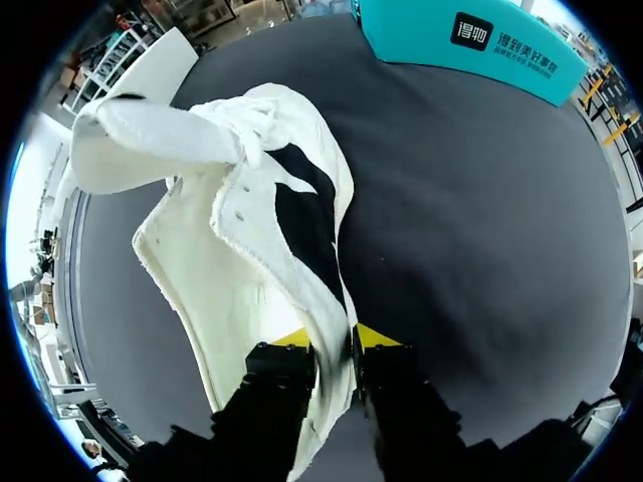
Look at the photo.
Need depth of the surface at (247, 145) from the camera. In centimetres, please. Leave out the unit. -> 8.6
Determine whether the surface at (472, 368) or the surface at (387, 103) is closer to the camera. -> surface at (472, 368)
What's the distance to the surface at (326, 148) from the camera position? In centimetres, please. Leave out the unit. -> 13.7
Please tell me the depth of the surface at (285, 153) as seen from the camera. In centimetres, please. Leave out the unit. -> 10.8
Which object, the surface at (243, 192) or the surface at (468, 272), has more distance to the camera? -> surface at (468, 272)
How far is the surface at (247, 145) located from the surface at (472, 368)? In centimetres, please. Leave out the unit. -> 23.3
